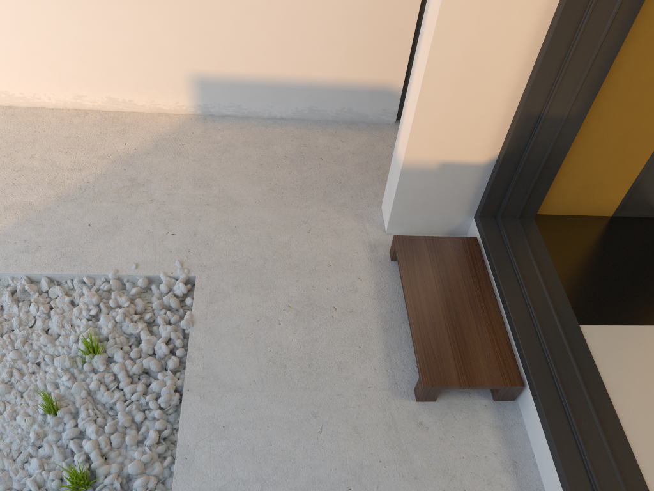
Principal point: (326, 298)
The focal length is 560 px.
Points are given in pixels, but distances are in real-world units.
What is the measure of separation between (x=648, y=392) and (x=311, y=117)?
1982mm

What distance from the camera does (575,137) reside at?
2.10m

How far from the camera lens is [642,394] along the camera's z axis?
1.87 meters

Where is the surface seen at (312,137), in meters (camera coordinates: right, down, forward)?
(-0.07, -0.80, 2.82)

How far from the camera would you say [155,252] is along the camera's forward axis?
2.24m

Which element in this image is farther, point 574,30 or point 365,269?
point 365,269

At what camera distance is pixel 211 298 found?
2118mm

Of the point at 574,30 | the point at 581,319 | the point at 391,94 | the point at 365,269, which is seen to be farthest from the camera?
the point at 391,94

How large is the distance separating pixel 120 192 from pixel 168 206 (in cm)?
23

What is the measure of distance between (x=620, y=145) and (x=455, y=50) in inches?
31.8

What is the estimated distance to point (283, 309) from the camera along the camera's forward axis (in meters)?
2.12

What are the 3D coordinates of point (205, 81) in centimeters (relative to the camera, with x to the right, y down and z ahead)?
(-58, -105, 272)

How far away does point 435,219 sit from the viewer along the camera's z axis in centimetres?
239

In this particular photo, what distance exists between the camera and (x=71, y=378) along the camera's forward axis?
1.86 metres

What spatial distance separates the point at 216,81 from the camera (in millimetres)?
2718

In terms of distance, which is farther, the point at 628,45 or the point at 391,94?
the point at 391,94

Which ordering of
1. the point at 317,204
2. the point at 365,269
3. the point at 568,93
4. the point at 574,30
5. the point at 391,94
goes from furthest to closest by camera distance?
the point at 391,94 > the point at 317,204 > the point at 365,269 > the point at 568,93 > the point at 574,30

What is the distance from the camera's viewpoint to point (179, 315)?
2.11m

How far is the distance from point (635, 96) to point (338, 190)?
47.7 inches

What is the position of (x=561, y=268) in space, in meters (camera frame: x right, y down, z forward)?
(0.92, -0.12, 2.20)

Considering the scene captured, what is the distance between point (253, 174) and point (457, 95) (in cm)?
103

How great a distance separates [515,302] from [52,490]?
164 centimetres

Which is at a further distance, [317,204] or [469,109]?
[317,204]
